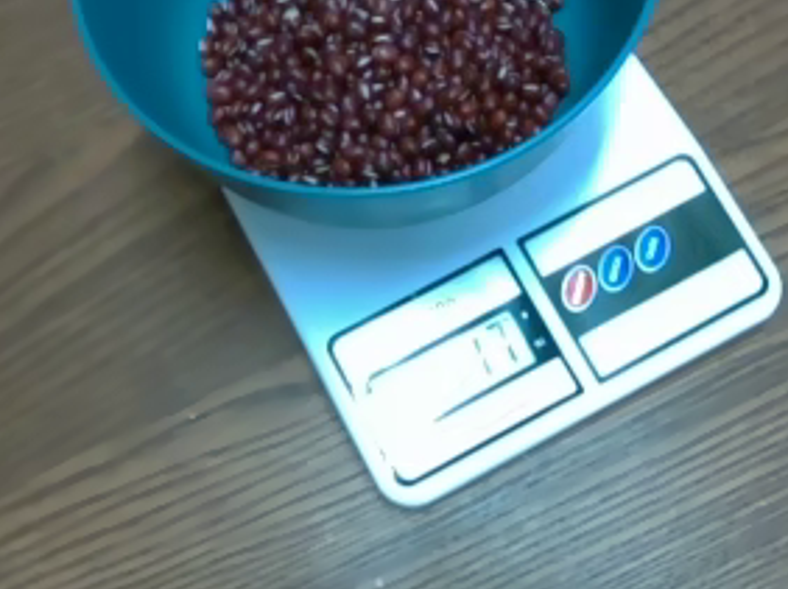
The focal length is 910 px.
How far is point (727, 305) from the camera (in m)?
0.303
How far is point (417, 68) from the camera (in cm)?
29.0
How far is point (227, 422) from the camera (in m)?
0.319
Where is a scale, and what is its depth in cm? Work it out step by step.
Position in the image: (487, 319)
Edge pixels: (312, 359), (701, 149)
Apparent size = √((701 - 312)² + (359 - 149)²) = 442 px
Actual size ≈ 15.1 cm
Distance = focal length × actual size / apparent size = 910 × 15.1 / 442 = 31.1 cm
